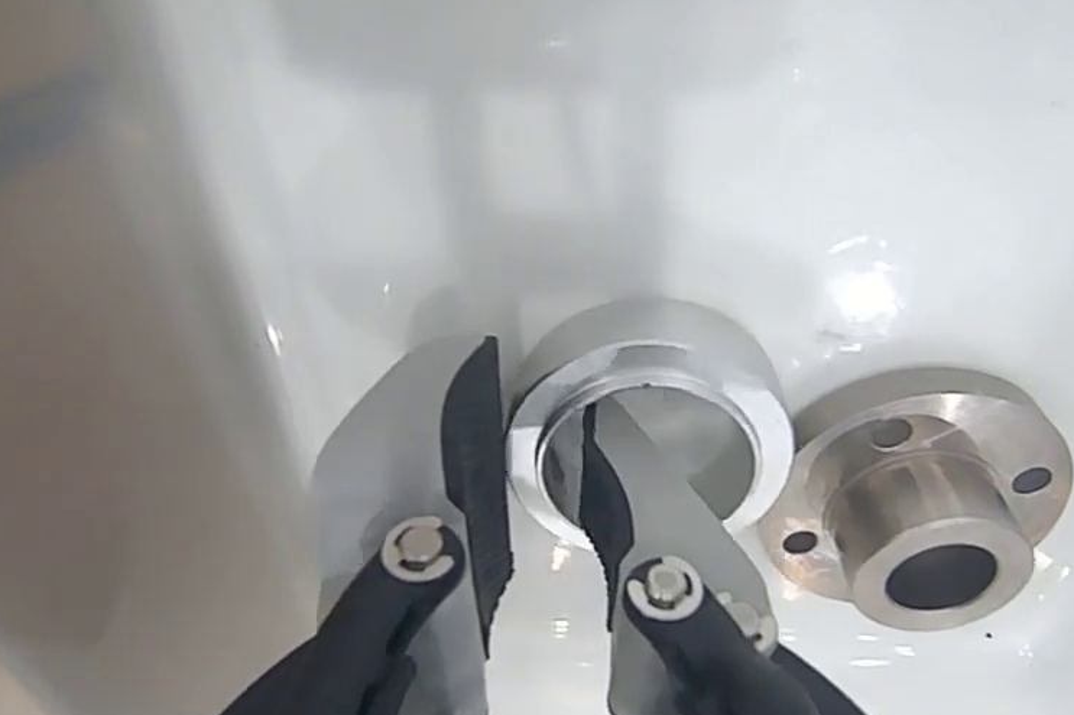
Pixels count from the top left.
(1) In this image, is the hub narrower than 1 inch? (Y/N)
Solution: N.
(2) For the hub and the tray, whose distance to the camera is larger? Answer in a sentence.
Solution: The farther one is the hub.
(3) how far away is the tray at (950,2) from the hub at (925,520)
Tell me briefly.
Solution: About 2.9 inches apart.
